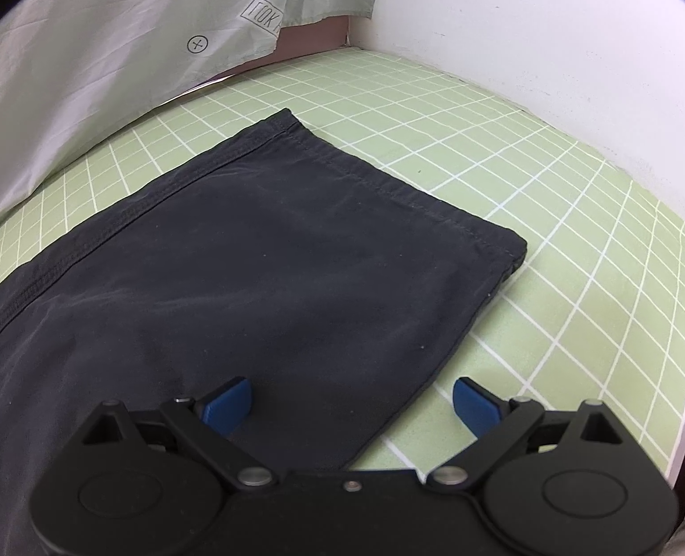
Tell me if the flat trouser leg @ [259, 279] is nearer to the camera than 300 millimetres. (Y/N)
Y.

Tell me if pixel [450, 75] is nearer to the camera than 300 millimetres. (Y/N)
N.

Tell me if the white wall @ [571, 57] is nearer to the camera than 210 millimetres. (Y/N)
N.

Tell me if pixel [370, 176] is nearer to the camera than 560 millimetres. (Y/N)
Y.

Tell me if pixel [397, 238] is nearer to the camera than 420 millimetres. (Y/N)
Y.

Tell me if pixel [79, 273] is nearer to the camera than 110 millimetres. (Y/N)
N.

